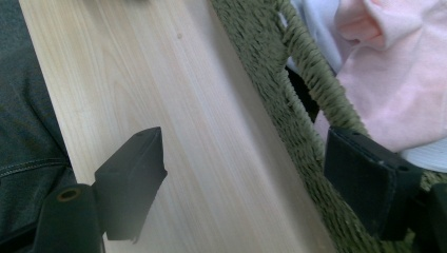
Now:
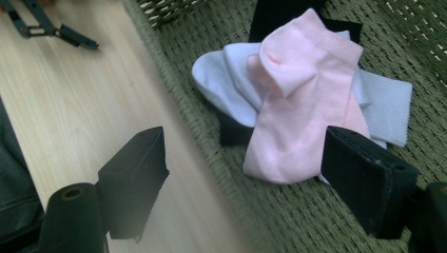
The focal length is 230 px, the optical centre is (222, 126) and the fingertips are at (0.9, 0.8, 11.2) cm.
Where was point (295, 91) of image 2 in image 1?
[395, 43]
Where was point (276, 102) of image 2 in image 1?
[362, 60]
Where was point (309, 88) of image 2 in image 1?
[411, 42]
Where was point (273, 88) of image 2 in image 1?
[370, 37]
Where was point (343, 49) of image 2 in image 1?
out of view
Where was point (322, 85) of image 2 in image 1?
[423, 42]
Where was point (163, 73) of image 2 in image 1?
out of view
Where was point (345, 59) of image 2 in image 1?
out of view
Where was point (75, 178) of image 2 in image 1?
[109, 137]
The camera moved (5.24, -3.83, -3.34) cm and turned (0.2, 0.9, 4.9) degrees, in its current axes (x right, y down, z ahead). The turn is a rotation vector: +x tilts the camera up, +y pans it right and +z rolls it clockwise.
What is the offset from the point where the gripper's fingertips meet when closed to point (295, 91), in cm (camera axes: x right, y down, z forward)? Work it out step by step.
Same point in image 1: (395, 43)
Lens distortion: small
With the camera's turn undone = (395, 43) rotated by (-0.2, -0.9, -4.9) degrees = (382, 31)
Disparity in x = 382 - 295 = 87 px
Pixels from centre = 382 - 222 = 160 px
Depth = (focal length × move right - pixels from centre × move ahead) / disparity = (230 × 5.24 - 160 × (-3.34)) / 87 = (1205.2 - (-534.4)) / 87 = 1739.6 / 87 = 20.0 cm
Right of the camera = (x - centre x) × depth / focal length = (295 - 222) × 20.0 / 230 = 6.3 cm
Down from the camera = (y - centre y) × depth / focal length = (91 - 126) × 20.0 / 230 = -3.0 cm
From the fingertips = (right, down, depth) - fingertips = (6.3, -3.0, 20.0) - (0.9, 0.8, 11.2) = (5.4, -3.8, 8.8) cm
Between the fingers? no
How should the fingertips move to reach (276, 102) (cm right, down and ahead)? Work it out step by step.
Same point in image 1: (362, 60)
Lens distortion: small
With the camera's turn undone = (362, 60) rotated by (-0.2, -0.9, -4.9) degrees = (351, 50)
Disparity in x = 351 - 276 = 75 px
Pixels from centre = 351 - 222 = 129 px
Depth = (focal length × move right - pixels from centre × move ahead) / disparity = (230 × 5.24 - 129 × (-3.34)) / 75 = (1205.2 - (-430.86)) / 75 = 1636.06 / 75 = 21.8 cm
Right of the camera = (x - centre x) × depth / focal length = (276 - 222) × 21.8 / 230 = 5.1 cm
Down from the camera = (y - centre y) × depth / focal length = (102 - 126) × 21.8 / 230 = -2.3 cm
From the fingertips = (right, down, depth) - fingertips = (5.1, -2.3, 21.8) - (0.9, 0.8, 11.2) = (4.2, -3.1, 10.6) cm
Between the fingers? no
